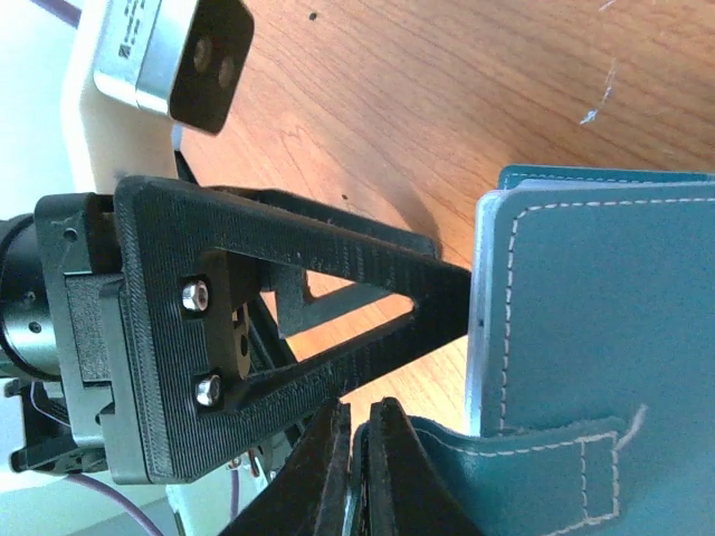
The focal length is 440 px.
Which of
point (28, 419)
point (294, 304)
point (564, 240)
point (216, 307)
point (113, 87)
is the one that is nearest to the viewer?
point (564, 240)

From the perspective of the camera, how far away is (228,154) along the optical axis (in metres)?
0.360

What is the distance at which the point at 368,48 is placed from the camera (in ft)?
0.684

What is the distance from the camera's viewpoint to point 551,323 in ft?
0.266

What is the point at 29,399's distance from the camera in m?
0.271

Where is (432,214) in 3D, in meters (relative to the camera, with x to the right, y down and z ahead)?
(0.032, -0.022, 0.186)

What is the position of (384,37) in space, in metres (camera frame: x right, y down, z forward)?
(0.013, -0.104, 0.198)

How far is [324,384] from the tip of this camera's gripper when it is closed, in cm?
1.2

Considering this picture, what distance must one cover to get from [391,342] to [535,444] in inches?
1.47

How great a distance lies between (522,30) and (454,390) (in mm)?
139

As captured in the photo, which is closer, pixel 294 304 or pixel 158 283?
pixel 158 283

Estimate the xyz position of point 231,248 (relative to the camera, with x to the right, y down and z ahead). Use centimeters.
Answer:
(-2.7, -0.4, 9.3)

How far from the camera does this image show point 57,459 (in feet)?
0.850

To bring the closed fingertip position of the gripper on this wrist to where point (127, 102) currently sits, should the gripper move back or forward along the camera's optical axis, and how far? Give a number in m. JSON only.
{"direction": "forward", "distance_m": 0.026}

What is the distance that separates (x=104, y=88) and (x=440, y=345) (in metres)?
0.114

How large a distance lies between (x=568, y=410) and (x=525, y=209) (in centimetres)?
4.1

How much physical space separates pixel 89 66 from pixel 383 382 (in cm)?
18.0

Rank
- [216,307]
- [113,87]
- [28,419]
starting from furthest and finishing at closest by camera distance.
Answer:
[28,419], [113,87], [216,307]

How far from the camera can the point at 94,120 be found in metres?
0.121

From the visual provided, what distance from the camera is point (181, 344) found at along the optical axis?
0.093m

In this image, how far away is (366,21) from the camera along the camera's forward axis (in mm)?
207

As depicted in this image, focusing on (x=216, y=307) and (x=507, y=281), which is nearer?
(x=507, y=281)

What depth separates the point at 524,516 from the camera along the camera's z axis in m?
0.080

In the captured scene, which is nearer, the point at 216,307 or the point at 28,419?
the point at 216,307

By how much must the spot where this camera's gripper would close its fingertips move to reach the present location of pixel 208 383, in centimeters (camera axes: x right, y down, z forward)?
(-3.4, -0.7, 0.1)

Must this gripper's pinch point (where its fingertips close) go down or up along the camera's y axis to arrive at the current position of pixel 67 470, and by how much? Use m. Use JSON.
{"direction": "down", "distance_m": 0.097}
